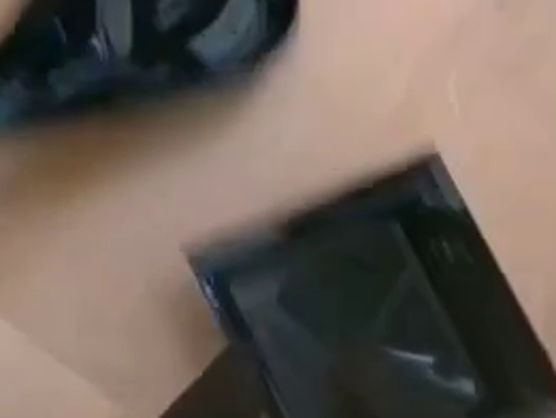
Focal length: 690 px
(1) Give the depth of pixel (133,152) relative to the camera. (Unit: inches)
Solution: 5.8 in.
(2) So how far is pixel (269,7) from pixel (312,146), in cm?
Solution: 3.4 cm.
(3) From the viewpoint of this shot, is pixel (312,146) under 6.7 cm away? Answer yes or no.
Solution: No.
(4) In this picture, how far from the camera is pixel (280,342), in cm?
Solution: 12.7 cm.
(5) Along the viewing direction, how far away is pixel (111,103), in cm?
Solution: 13.0 cm.
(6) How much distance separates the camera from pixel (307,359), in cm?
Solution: 12.7 cm.
